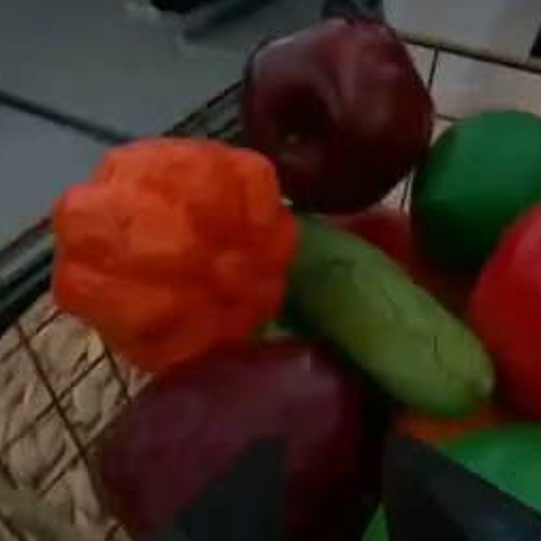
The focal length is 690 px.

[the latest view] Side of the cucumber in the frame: right.
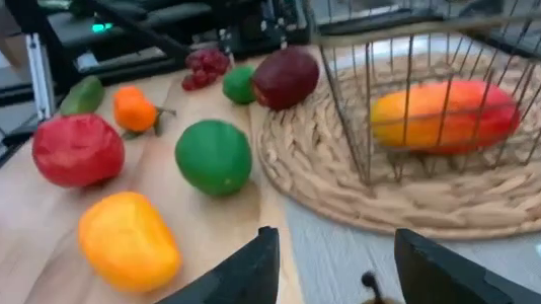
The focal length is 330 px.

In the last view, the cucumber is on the left.
